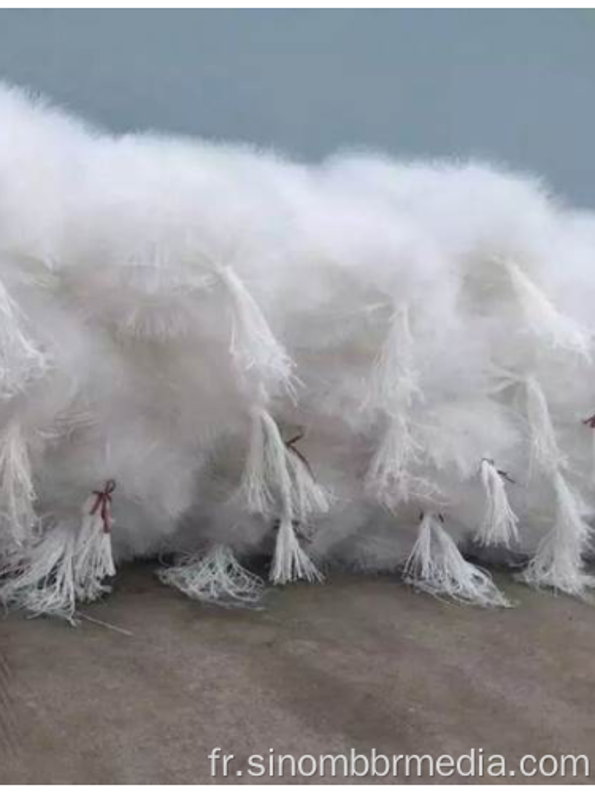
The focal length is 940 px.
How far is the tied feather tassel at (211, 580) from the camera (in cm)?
128.9
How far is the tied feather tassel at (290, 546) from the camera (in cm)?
128.5
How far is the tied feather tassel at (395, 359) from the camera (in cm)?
118.0
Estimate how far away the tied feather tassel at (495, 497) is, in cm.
129.8
